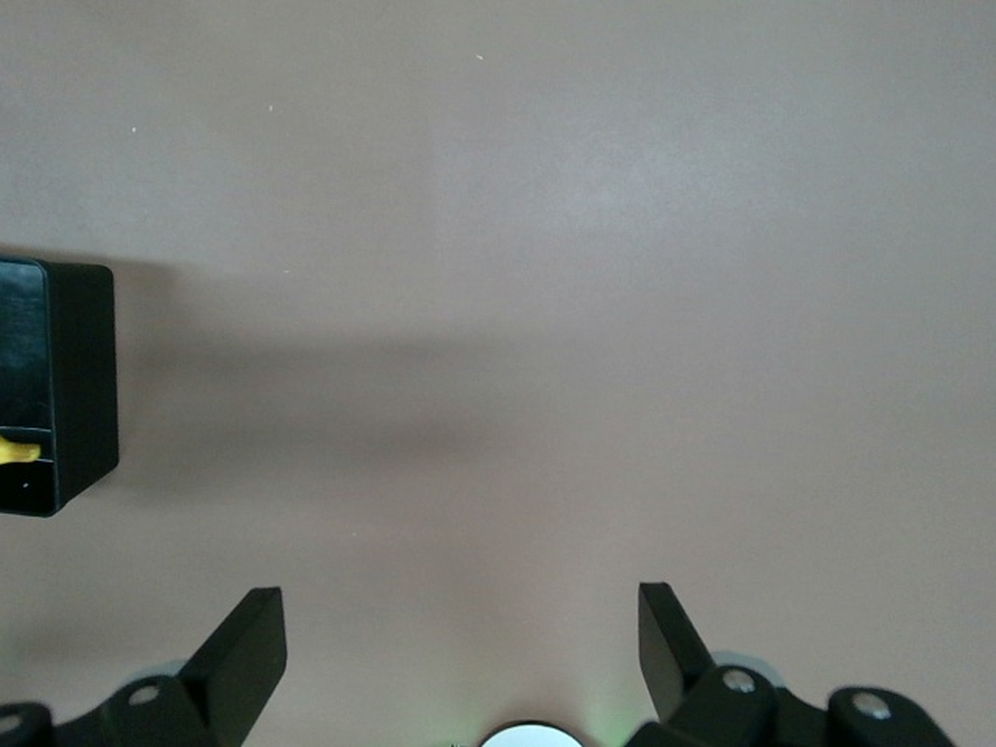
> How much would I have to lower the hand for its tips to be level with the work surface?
18.1 in
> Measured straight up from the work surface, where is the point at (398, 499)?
0.0 in
